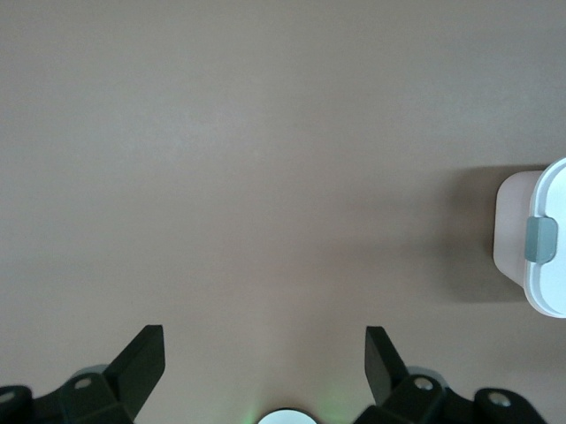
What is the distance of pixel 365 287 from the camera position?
2.178 feet

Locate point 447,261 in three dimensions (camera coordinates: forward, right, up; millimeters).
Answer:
(652, 310, -86)

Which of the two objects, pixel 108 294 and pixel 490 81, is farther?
pixel 108 294

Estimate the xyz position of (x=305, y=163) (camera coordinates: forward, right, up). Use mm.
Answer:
(626, 36, 95)

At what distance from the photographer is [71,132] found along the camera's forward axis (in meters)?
0.62

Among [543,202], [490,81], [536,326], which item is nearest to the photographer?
[543,202]

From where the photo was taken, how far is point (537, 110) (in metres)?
0.60

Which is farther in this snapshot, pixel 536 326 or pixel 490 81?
pixel 536 326

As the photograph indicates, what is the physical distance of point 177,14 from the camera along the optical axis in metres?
0.59

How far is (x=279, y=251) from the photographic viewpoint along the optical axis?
2.149 ft

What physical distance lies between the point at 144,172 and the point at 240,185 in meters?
0.18

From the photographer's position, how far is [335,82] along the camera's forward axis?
60.1cm

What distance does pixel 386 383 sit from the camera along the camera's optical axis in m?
0.12

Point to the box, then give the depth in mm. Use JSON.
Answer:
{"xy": [539, 238], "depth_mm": 475}

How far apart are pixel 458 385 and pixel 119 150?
2.662ft

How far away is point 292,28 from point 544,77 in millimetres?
447

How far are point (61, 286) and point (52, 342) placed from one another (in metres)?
0.12

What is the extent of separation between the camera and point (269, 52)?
23.43 inches
